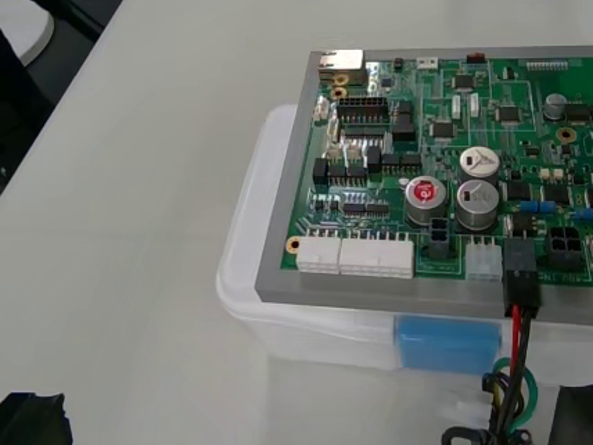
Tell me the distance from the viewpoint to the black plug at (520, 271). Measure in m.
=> approx. 0.216 m
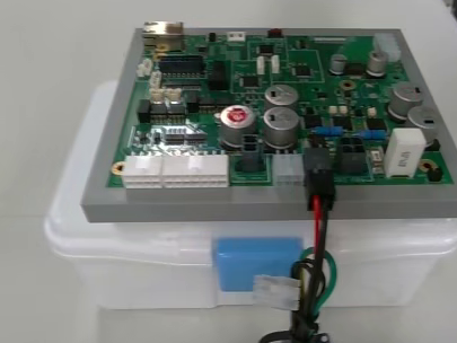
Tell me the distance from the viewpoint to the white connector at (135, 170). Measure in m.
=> approx. 0.212 m
